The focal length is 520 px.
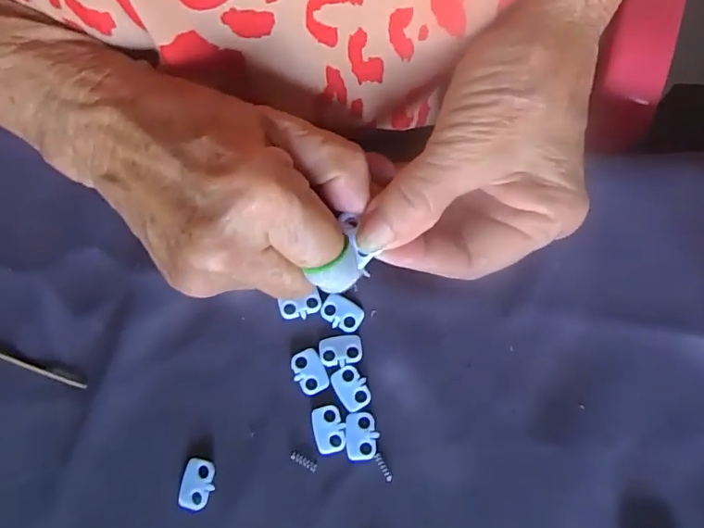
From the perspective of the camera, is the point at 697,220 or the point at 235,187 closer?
the point at 235,187

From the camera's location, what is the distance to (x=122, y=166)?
18.0 centimetres

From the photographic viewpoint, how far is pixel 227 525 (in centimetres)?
21.0

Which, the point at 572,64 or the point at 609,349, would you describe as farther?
the point at 609,349

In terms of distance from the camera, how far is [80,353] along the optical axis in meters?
0.23

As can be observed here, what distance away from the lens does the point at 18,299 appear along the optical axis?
9.13 inches

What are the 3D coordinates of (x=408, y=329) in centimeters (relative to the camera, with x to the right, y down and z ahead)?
(2.5, 2.9, 22.9)

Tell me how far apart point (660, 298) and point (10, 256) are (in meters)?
0.29

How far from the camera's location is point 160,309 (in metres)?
0.23

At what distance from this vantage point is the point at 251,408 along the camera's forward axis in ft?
0.72

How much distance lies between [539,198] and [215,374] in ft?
0.49

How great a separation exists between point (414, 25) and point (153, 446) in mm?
194

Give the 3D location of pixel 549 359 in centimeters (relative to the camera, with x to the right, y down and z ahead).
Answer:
(8.5, 4.1, 22.3)

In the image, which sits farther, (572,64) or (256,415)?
(256,415)

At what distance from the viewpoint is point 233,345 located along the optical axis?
22.6cm

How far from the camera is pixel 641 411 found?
0.716 feet

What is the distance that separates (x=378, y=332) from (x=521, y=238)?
0.239ft

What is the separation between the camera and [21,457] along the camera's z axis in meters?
0.22

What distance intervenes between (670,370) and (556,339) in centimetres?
5.0

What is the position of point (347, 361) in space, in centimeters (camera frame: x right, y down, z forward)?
(-0.2, 4.2, 22.3)

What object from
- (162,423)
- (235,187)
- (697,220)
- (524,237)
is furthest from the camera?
(697,220)

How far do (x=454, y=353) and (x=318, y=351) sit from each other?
59 mm

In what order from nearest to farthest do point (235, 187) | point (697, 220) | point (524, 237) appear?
point (235, 187)
point (524, 237)
point (697, 220)
